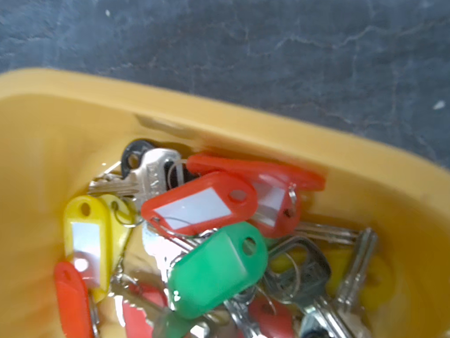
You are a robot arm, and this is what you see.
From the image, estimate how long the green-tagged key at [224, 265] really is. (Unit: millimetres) I'd put the green-tagged key at [224, 265] at 44 millimetres.
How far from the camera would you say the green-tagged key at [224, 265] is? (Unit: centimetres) Roughly 11 centimetres.
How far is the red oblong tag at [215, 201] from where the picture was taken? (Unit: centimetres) The depth is 10 centimetres.
